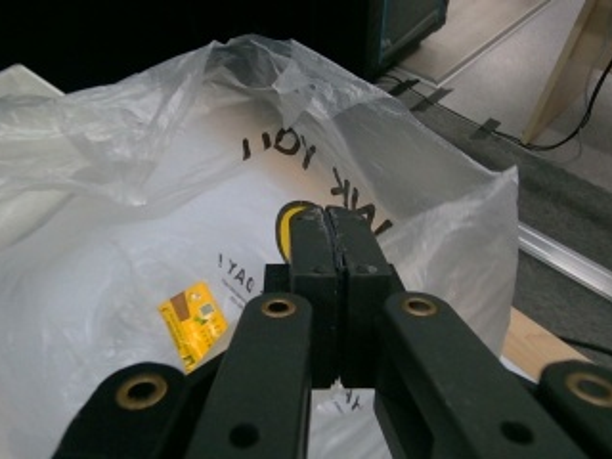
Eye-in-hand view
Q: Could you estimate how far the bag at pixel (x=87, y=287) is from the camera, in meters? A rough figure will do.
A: About 0.4 m
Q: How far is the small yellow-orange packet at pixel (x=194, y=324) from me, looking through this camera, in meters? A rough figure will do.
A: About 0.3 m
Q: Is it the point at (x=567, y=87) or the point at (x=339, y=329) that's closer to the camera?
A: The point at (x=339, y=329)
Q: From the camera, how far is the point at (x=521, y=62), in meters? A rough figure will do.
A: About 1.9 m
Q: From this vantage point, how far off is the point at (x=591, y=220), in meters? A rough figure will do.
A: About 1.3 m
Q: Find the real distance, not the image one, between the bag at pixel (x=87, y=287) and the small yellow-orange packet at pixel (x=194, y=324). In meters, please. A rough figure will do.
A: About 0.2 m
